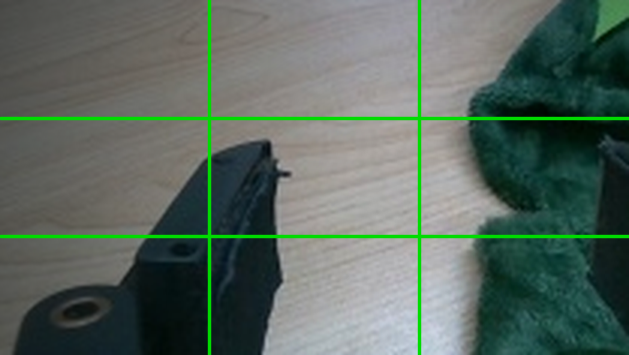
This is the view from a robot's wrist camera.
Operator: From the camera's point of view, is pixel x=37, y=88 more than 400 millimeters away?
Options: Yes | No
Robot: No
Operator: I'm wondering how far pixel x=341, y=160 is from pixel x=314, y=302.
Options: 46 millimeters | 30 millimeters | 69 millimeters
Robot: 46 millimeters
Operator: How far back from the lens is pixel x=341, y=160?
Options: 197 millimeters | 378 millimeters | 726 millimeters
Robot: 197 millimeters
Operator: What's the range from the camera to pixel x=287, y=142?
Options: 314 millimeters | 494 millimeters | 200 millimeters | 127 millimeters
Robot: 200 millimeters
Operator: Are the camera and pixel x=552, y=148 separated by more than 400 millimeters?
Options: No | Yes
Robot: No
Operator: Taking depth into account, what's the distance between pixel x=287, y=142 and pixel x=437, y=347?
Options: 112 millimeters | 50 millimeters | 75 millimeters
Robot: 75 millimeters
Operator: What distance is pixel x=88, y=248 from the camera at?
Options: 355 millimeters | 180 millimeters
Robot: 180 millimeters
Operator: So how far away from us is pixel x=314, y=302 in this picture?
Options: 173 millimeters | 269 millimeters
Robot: 173 millimeters
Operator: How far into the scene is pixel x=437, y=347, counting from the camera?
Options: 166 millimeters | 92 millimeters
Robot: 166 millimeters
